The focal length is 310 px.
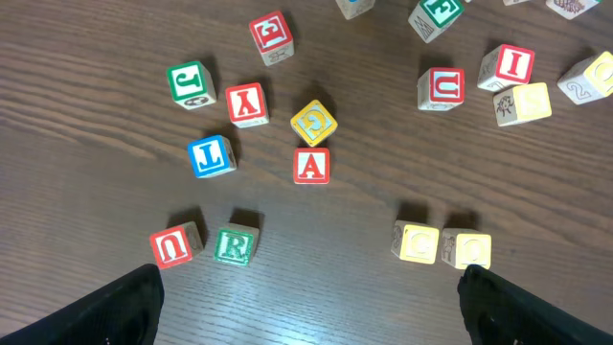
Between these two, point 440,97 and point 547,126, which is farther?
point 547,126

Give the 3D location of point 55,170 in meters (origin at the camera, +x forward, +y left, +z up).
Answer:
(0.290, 0.239, 0.003)

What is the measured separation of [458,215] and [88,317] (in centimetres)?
29.3

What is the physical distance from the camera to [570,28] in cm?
29.7

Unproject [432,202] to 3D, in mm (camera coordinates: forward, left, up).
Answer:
(292, -116, -28)

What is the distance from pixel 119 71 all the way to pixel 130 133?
61mm

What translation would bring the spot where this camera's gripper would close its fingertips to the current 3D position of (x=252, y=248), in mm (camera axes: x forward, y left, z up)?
(174, 48, -32)

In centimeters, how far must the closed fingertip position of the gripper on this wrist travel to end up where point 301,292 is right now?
20.9

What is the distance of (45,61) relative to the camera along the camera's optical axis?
0.293 meters

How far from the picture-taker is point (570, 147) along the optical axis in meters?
0.294

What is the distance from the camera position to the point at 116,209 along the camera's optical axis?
11.41 inches

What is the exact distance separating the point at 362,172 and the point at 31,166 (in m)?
0.312

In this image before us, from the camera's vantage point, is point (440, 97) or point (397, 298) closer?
point (440, 97)

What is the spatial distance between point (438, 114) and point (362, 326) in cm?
21.1

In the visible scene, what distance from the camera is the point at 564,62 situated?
29.6 centimetres

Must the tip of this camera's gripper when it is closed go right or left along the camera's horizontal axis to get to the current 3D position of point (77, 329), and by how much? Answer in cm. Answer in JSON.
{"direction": "left", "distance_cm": 4.8}

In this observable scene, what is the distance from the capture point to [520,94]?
0.264 meters

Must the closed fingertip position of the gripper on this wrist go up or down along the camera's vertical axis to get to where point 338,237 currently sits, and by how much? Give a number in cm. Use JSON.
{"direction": "down", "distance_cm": 2.6}

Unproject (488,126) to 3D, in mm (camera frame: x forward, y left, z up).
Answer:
(294, -171, 44)

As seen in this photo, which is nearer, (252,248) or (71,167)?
(252,248)

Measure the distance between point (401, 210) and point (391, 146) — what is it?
2.40 inches

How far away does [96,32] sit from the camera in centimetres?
29.4

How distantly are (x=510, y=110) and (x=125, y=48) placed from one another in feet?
1.176

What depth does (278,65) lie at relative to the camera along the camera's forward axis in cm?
29.4

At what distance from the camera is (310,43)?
0.968 ft
